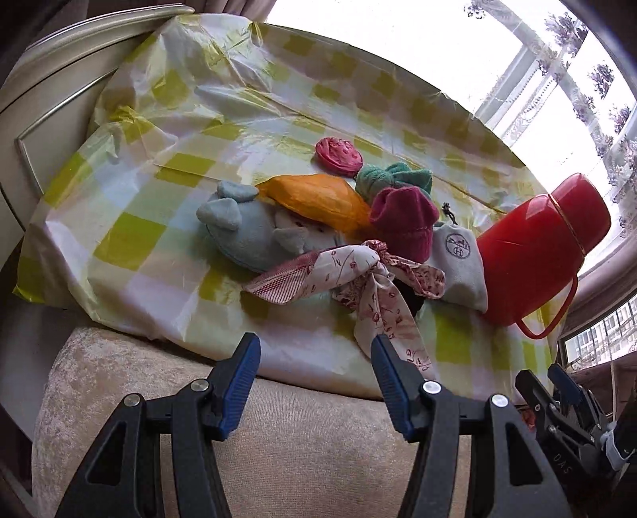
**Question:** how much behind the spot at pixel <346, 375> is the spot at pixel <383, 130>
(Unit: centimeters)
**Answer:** ~26.9 centimetres

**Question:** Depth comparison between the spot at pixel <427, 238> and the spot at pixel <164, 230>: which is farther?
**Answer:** The spot at pixel <427, 238>

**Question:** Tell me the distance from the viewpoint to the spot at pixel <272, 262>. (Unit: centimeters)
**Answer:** ~17.9 centimetres

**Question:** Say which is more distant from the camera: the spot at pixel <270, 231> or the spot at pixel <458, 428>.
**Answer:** The spot at pixel <270, 231>

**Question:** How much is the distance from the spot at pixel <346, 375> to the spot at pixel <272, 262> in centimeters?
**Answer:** ~10.2 centimetres

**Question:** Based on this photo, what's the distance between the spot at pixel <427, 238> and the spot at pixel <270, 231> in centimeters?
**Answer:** ~14.7 centimetres

